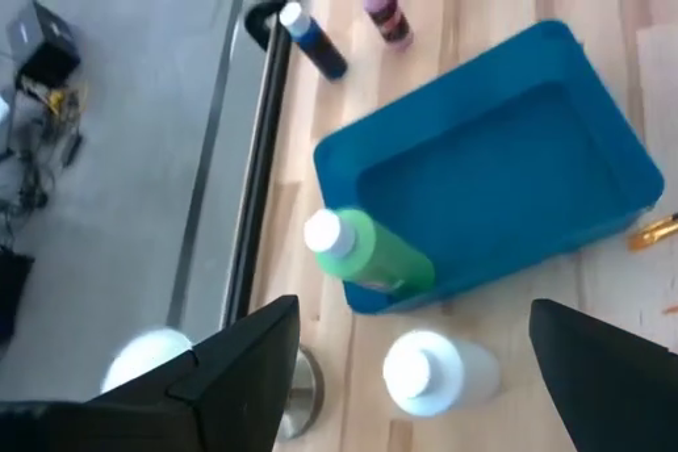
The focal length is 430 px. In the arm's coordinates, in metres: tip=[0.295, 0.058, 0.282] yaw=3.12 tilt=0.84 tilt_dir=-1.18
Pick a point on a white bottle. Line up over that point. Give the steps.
White bottle: pixel (438, 372)
Going straight down, the gripper lands at: (531, 387)
Offset right in the picture ≈ -0.036 m
Offset up in the picture ≈ 0.000 m
Picture right, in the arm's axes = (cos(yaw), sin(yaw)) = (cos(3.12), sin(3.12)) = (-1.000, 0.022)
Picture up, in the arm's axes = (-sin(yaw), cos(yaw)) = (-0.022, -1.000)
Move = offset right × picture right + offset up × picture up = -0.036 × (-1.000, 0.022) + 0.000 × (-0.022, -1.000) = (0.036, -0.001) m
New position = tip + move = (0.295, 0.058) + (0.036, -0.001) = (0.331, 0.057) m
Length of the move = √(0.036² + (-0.001)²) = 0.036 m
Lined up already (within 0.02 m)? 0.036 ≥ 0.02, so no
